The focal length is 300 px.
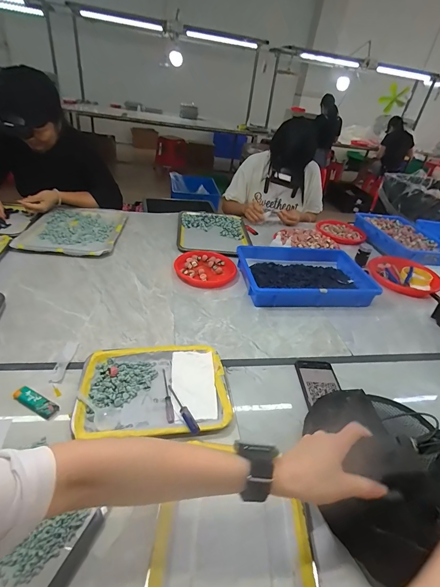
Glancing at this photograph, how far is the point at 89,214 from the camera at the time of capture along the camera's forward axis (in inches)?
47.46

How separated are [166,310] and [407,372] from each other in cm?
57.4

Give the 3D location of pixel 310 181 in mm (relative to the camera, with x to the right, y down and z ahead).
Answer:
(444, -549, 1492)

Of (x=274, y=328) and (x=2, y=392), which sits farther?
(x=274, y=328)

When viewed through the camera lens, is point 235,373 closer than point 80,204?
Yes

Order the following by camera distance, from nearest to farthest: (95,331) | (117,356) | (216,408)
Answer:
1. (216,408)
2. (117,356)
3. (95,331)

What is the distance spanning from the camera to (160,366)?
1.989 feet

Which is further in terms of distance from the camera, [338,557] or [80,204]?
[80,204]

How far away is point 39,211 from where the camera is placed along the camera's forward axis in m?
1.122

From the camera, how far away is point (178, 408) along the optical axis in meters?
0.520

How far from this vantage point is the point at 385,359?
70.7 cm

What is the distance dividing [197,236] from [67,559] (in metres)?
0.957

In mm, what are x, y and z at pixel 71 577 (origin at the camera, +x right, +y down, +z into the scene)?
(-168, 320, 342)

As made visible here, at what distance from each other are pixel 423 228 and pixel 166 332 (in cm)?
148.7

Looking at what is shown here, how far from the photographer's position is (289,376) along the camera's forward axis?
621mm

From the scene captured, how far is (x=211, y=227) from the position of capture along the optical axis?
1.224m

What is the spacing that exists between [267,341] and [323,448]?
14.87 inches

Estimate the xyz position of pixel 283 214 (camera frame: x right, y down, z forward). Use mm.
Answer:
(294, -367, 1412)

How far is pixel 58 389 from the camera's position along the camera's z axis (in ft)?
1.770

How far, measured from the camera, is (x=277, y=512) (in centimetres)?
40.3

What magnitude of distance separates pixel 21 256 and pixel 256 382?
2.565ft

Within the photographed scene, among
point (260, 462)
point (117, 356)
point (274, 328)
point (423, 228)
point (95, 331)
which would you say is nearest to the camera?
point (260, 462)

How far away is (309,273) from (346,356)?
0.347 metres
